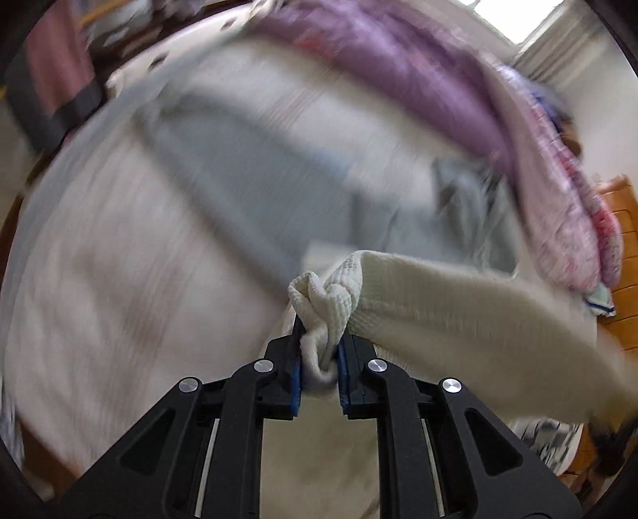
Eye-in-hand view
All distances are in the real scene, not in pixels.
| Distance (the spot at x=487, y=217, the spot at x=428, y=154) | 153mm |
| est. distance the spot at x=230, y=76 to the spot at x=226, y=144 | 168mm |
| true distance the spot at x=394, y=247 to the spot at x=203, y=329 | 239mm |
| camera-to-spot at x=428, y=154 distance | 377mm |
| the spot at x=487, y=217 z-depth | 352mm |
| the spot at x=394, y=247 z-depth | 294mm |
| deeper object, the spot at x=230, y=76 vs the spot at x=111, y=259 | the spot at x=230, y=76 |
